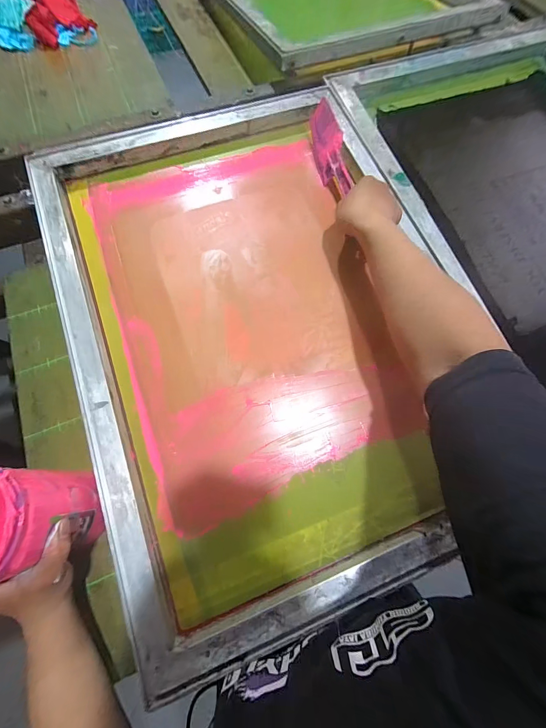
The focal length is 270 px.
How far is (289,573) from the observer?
289 millimetres

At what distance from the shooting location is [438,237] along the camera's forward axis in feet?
1.424

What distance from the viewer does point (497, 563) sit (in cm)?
19.9

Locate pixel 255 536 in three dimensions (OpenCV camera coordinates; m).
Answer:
(-0.021, 0.199, 0.297)

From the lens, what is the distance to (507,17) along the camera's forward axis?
65.1 cm

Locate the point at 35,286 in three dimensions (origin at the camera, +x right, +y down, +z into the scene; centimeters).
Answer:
(-41.0, -13.1, 46.6)

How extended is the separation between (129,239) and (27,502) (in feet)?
1.188

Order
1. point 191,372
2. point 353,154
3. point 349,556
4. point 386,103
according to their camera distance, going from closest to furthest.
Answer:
point 349,556 → point 191,372 → point 353,154 → point 386,103

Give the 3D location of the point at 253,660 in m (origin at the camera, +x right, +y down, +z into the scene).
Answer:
(-0.019, 0.288, 0.245)

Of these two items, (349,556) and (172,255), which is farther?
(172,255)

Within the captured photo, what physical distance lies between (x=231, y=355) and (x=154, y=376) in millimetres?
104

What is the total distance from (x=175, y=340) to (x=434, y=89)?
691 mm

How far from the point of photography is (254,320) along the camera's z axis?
0.387 m

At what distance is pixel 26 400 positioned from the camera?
38.3 cm

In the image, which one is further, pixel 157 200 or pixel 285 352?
pixel 157 200

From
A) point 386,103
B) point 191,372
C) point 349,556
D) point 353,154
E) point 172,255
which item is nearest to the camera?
point 349,556

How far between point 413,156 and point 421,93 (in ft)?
0.462

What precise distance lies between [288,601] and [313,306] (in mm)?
352

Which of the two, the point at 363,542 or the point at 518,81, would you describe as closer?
the point at 363,542

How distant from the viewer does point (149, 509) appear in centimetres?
30.0

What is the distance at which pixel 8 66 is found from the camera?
67.3cm

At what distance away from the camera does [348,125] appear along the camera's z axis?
1.593 feet

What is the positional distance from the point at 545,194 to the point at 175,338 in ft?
2.210
